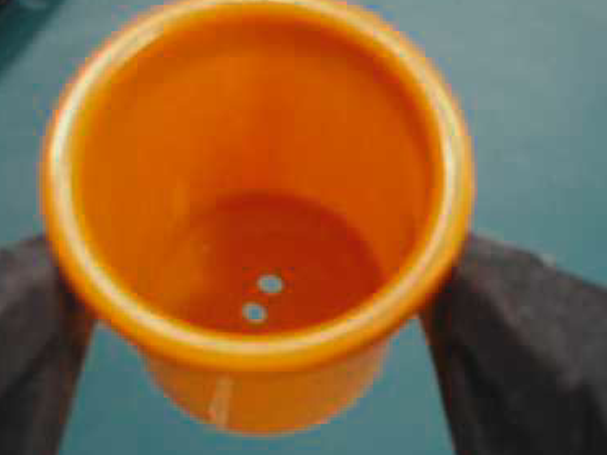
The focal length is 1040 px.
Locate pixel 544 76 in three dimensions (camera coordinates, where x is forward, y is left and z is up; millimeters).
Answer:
(422, -96, 61)

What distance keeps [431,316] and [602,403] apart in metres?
0.06

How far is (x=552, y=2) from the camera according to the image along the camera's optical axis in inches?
17.12

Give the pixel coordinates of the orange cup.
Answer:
(256, 190)

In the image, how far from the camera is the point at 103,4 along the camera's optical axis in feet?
1.41

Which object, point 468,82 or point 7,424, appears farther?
point 468,82

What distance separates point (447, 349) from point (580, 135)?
0.923 feet

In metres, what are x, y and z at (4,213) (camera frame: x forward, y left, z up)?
(0.395, 0.115, 0.005)

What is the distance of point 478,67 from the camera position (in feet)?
1.39

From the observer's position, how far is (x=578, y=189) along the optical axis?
403mm

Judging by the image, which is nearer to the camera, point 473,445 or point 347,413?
point 473,445

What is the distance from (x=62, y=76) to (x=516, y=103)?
182 millimetres

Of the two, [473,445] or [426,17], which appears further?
[426,17]

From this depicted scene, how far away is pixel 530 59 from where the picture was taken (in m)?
0.42

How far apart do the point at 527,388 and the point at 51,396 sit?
2.59 inches

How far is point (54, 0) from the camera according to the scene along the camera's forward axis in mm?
432

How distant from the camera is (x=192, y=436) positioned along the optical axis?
14.36 inches

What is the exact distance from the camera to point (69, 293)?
0.492 ft
